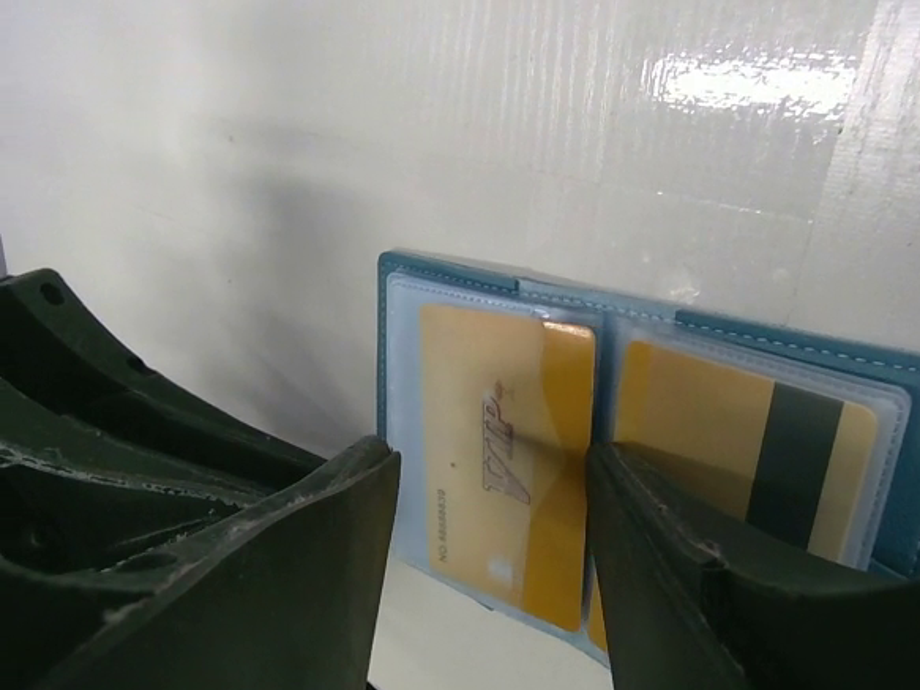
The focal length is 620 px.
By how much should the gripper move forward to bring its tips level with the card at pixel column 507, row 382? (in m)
0.024 m
